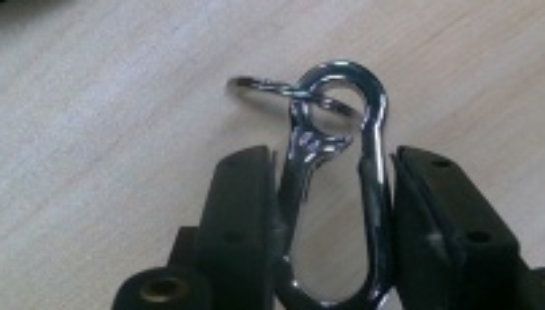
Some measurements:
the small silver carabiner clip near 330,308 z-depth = 3.9 inches.
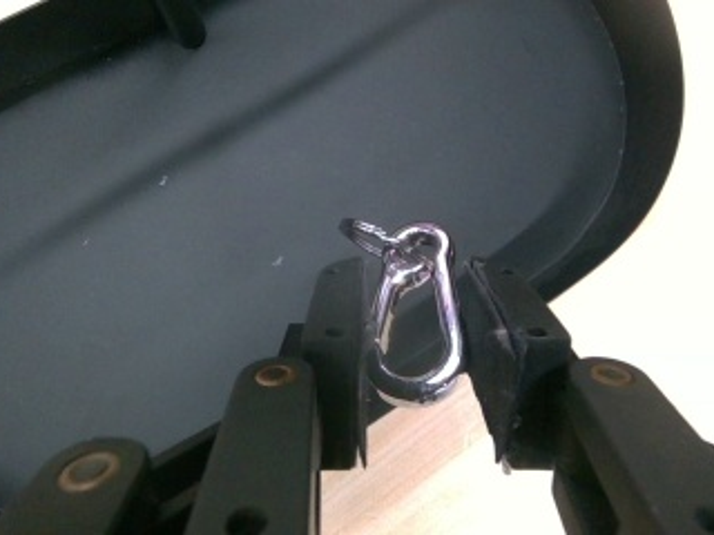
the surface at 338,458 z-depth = 3.1 inches.
